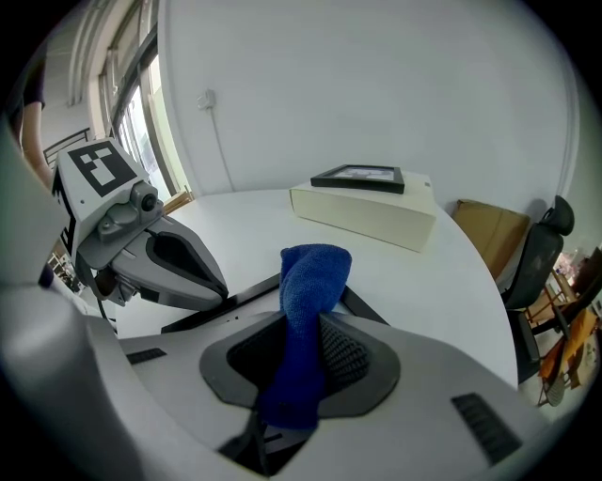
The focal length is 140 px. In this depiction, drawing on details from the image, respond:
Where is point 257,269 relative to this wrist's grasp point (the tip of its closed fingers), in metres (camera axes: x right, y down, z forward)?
(-0.053, -0.013, 0.079)

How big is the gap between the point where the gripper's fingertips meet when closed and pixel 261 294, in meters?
0.049

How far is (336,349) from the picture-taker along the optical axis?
6.9 centimetres

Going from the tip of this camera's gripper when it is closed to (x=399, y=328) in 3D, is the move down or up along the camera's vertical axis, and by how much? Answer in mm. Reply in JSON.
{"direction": "down", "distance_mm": 23}

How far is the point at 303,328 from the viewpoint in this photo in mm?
93

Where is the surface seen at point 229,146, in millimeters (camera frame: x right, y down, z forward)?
(-335, -438, 554)

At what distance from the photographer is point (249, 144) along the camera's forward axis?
52.1cm

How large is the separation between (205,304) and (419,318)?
19.5 centimetres

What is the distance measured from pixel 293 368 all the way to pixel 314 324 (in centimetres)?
3.7

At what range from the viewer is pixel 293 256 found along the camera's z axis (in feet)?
0.429

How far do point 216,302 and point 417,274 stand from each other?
0.704 ft

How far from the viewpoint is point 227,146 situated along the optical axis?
1.825ft

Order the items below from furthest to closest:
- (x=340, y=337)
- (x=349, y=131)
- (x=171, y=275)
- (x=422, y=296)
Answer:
(x=349, y=131), (x=422, y=296), (x=171, y=275), (x=340, y=337)

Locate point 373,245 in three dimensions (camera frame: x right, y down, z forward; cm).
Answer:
(10.2, 0.9, 18.8)

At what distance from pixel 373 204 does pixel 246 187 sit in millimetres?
641

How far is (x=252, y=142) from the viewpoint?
1.683ft

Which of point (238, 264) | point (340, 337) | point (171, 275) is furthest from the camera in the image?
point (238, 264)

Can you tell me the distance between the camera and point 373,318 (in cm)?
11.4

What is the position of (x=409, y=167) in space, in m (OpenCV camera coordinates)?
(0.374, -0.250, 0.393)

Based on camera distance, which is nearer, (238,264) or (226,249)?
(238,264)

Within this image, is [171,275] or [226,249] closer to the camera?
[171,275]

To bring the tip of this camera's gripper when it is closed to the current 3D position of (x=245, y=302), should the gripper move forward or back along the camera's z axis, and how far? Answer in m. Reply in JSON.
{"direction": "forward", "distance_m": 0.028}

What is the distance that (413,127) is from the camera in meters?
0.316

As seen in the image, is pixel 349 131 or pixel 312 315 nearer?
pixel 312 315

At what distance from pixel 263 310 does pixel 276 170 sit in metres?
0.564

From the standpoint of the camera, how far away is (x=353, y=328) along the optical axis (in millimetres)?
69

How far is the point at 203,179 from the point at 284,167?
55.9 cm
